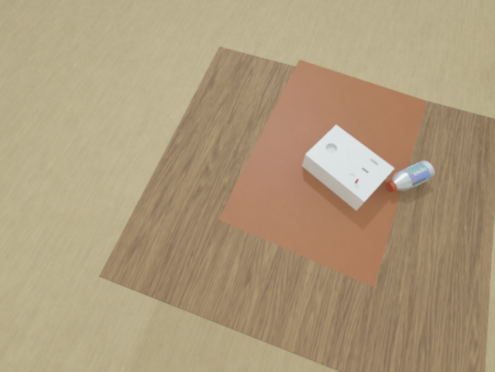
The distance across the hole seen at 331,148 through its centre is 3.1 cm.
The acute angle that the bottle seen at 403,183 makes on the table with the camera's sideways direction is 25°.
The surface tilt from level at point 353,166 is 0°.
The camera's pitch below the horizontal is 66°.
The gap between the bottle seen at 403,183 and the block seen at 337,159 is 0.9 cm.
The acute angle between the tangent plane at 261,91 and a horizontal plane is 0°.
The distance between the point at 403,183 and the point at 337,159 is 18.4 cm.
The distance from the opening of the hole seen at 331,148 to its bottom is 1.3 cm.
